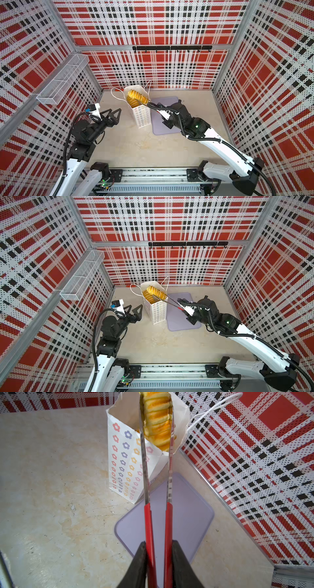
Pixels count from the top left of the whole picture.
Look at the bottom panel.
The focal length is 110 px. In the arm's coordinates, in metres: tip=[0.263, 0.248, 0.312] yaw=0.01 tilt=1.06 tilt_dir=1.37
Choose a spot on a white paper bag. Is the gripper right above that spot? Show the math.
White paper bag: pixel (124, 465)
Going straight down, the gripper lands at: (124, 557)
Offset right in the image ≈ -0.042 m
Offset up in the image ≈ 0.171 m
Image right, in the arm's axes = (cos(yaw), sin(yaw)) = (cos(0.01), sin(0.01)) = (1.000, 0.010)
Image up, in the arm's axes = (-sin(yaw), cos(yaw)) = (-0.010, 1.000)
Move = offset right × image right + offset up × image up = -0.042 × (1.000, 0.010) + 0.171 × (-0.010, 1.000) = (-0.044, 0.171) m
Goal = tip + move = (0.263, 0.248) + (-0.044, 0.171) = (0.219, 0.419) m
Distance to move = √((-0.044)² + 0.171²) = 0.177 m
Lined up (within 0.02 m)? 0.177 ≥ 0.02, so no
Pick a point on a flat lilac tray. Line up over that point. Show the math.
Flat lilac tray: pixel (186, 510)
Going straight down, the gripper lands at: (124, 557)
Offset right in the image ≈ 0.235 m
Offset up in the image ≈ 0.163 m
Image right, in the arm's axes = (cos(yaw), sin(yaw)) = (cos(0.01), sin(0.01)) = (1.000, 0.010)
Image up, in the arm's axes = (-sin(yaw), cos(yaw)) = (-0.010, 1.000)
Move = offset right × image right + offset up × image up = 0.235 × (1.000, 0.010) + 0.163 × (-0.010, 1.000) = (0.233, 0.165) m
Goal = tip + move = (0.263, 0.248) + (0.233, 0.165) = (0.496, 0.413) m
Distance to move = √(0.233² + 0.165²) = 0.286 m
Lined up to begin with (within 0.02 m)? 0.286 ≥ 0.02, so no
